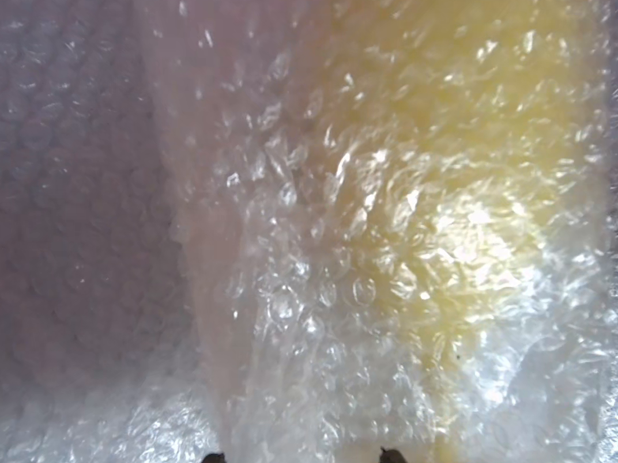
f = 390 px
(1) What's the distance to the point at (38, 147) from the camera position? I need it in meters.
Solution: 0.142 m
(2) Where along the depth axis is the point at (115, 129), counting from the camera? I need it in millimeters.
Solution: 150 mm
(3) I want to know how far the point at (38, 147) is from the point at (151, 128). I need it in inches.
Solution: 1.6 in
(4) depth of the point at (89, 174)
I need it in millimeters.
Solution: 147 mm
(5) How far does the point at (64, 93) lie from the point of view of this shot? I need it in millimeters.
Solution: 145 mm
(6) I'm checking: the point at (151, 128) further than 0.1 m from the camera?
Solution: yes
